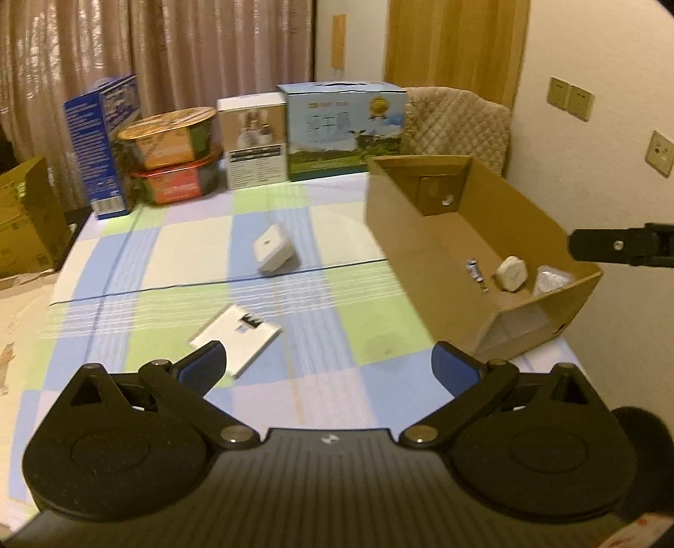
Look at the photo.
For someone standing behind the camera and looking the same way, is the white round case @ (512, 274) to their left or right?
right
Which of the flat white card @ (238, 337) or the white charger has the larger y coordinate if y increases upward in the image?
the white charger
